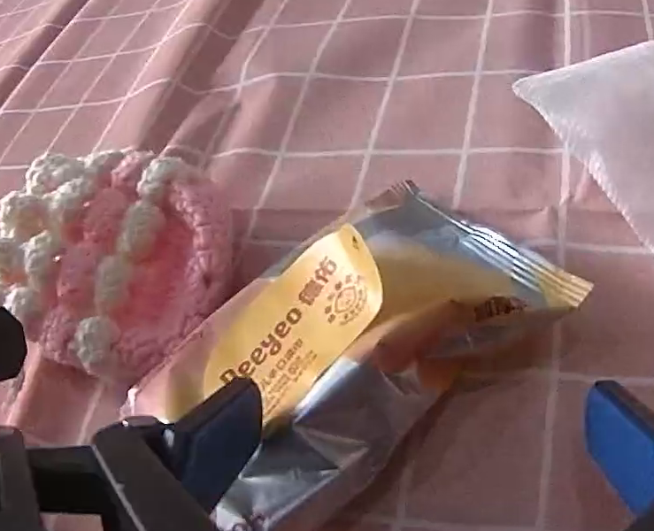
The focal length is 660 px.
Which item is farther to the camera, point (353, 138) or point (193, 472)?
point (353, 138)

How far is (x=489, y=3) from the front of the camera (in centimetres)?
31.1

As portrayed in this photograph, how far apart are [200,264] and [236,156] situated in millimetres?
82

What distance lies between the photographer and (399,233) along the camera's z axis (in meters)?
0.193

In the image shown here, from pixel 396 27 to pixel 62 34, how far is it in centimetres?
26.2

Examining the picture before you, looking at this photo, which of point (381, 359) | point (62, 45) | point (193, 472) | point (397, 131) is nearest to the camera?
point (193, 472)

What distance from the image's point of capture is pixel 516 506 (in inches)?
6.60

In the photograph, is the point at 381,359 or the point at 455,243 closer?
the point at 381,359

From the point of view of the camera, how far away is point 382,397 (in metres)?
0.167

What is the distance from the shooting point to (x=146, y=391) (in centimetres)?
20.1

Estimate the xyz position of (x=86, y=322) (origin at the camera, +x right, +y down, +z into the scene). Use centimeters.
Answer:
(-8.0, 1.9, 20.9)

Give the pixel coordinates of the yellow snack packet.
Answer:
(347, 335)

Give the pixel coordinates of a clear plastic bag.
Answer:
(649, 125)

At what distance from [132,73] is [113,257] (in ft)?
0.602

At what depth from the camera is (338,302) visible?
0.178 meters

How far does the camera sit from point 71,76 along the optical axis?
0.392 metres

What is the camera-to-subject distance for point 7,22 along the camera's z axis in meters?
0.506

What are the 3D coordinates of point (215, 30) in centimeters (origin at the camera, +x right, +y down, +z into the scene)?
(-6.6, -13.1, 35.6)
